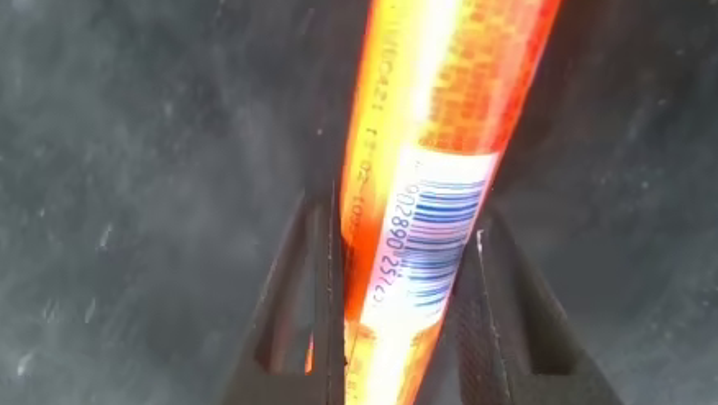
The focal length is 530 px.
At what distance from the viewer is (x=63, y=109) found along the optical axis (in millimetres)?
111

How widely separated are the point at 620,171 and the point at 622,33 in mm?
29

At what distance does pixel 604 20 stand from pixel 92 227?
119 mm

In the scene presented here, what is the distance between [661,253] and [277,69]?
9.5 cm

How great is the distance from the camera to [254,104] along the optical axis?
109 millimetres

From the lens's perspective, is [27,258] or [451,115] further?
[27,258]

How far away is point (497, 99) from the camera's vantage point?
3.40 inches

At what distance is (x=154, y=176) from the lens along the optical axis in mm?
119

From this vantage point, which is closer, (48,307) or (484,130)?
(484,130)

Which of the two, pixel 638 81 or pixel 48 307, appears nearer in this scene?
pixel 638 81

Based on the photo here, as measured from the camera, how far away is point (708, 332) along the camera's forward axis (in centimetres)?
13.4

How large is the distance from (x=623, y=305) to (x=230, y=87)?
0.106 meters

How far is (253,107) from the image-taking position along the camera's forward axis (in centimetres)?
10.9

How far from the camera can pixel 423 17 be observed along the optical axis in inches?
3.21

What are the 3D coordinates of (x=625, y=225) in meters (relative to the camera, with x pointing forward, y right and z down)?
(0.119, 0.059, 0.005)

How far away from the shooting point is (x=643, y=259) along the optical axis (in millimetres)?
123

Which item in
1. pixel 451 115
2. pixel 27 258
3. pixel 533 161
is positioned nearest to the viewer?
pixel 451 115

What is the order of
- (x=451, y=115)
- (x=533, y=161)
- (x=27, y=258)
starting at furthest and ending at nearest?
1. (x=27, y=258)
2. (x=533, y=161)
3. (x=451, y=115)

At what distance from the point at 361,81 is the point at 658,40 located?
0.054 meters

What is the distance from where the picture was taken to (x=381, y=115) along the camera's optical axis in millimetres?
92

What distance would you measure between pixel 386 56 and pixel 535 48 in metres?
0.023

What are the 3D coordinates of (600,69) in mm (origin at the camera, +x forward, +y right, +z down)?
(102, 45, -25)

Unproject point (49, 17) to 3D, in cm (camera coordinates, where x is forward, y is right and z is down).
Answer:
(10.2, -5.9, -3.5)
